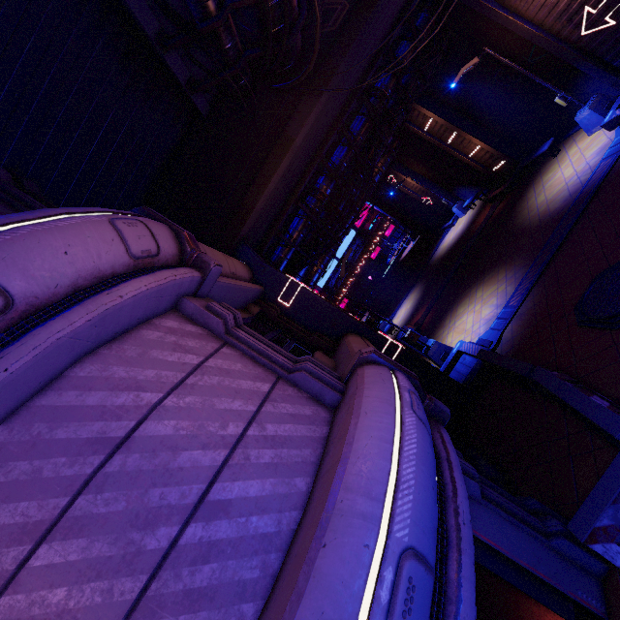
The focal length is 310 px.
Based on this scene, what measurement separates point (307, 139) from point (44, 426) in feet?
35.5

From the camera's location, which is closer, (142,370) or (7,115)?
(142,370)

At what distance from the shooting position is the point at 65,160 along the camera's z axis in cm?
729

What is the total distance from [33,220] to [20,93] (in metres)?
4.55

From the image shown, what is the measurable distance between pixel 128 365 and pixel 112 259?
1355 mm

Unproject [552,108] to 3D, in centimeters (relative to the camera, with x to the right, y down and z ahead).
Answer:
(1155, -961, 1475)

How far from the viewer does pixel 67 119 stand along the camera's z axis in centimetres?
684

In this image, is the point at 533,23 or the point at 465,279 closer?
the point at 533,23

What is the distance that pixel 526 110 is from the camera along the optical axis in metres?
15.6

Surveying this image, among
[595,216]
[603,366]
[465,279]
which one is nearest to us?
[603,366]

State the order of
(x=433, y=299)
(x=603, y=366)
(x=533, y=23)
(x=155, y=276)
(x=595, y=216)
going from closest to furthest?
(x=155, y=276) → (x=603, y=366) → (x=595, y=216) → (x=533, y=23) → (x=433, y=299)

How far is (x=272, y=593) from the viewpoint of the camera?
2818 mm

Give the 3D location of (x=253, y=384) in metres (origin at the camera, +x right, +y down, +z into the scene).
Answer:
(-0.81, 1.05, 4.41)

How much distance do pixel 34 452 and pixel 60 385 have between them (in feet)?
2.17

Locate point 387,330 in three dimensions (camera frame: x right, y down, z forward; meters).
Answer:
(5.91, 1.58, 23.48)

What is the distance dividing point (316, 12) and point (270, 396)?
24.5 feet

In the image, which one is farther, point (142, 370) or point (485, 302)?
point (485, 302)

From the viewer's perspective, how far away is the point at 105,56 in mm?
6812

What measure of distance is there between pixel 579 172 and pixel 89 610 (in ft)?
57.7

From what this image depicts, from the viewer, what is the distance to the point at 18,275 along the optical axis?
304 cm

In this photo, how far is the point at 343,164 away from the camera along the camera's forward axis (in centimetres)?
1373

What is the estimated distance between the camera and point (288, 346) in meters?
8.23

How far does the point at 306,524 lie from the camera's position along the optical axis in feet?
9.96
